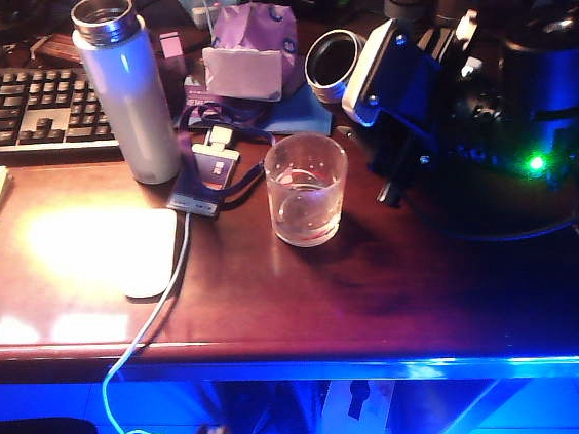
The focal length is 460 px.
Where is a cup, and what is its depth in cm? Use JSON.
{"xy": [306, 164], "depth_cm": 48.5}
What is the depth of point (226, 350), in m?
0.44
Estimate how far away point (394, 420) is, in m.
1.13
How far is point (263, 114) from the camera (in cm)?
60.5
